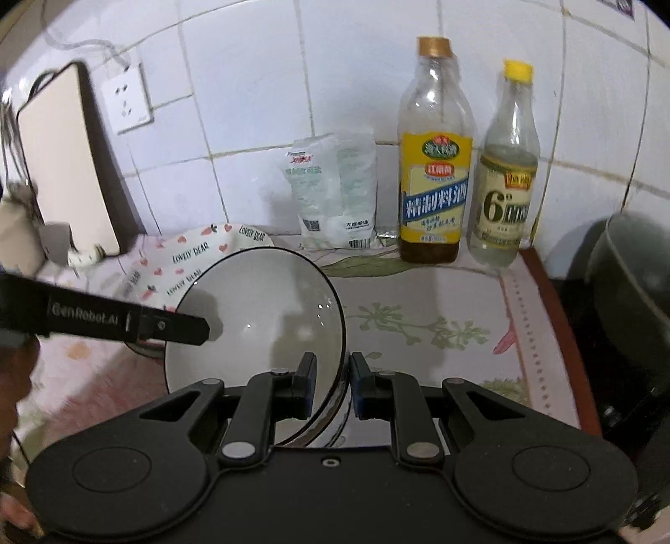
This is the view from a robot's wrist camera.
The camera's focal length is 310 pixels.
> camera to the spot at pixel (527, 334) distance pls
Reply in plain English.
The estimated depth of the spot at pixel (527, 334) from the camera is 28.4 centimeters.
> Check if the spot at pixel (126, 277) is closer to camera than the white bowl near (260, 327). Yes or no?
no
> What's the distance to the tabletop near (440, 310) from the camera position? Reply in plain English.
The photo places the tabletop near (440, 310) at a depth of 32.1 centimeters.
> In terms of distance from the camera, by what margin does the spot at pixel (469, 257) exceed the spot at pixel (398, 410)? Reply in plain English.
Relative to the camera, the spot at pixel (469, 257) is deeper than the spot at pixel (398, 410) by 29.9 centimeters.
